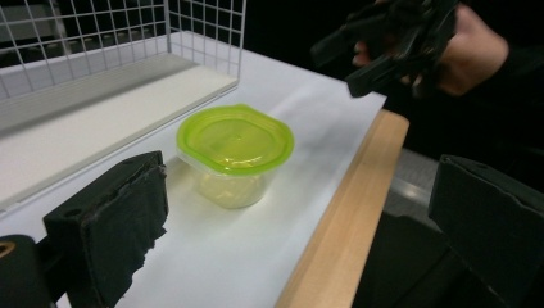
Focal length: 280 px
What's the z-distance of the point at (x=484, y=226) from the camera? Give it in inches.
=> The camera is 2.8 inches from the point at (x=484, y=226).
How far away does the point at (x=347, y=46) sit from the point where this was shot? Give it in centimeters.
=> Maybe 31.3 centimeters.
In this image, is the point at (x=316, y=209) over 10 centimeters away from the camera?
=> yep
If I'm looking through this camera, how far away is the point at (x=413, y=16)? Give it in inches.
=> It's 10.2 inches away.
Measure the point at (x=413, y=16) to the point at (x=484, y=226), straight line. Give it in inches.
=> Around 9.9 inches, point to point.
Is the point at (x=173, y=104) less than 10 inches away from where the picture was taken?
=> nope
